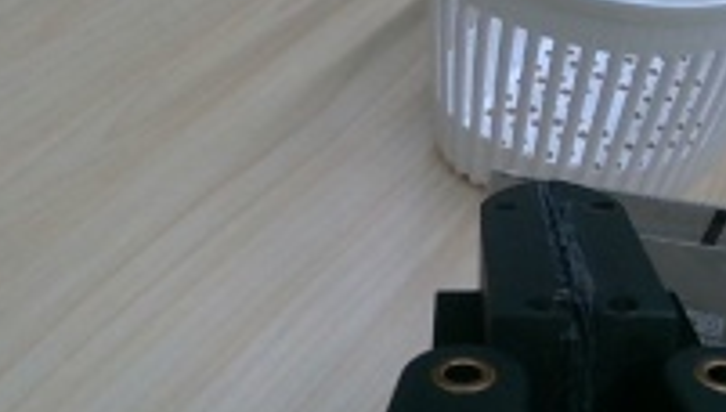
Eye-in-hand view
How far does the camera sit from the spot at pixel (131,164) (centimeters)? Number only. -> 30.6
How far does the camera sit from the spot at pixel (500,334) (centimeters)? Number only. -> 7.9
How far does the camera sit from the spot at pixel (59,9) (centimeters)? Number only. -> 36.8
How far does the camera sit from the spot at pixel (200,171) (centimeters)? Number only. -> 30.2
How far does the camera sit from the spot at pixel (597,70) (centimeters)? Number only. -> 22.2
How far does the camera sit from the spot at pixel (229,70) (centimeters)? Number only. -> 33.8
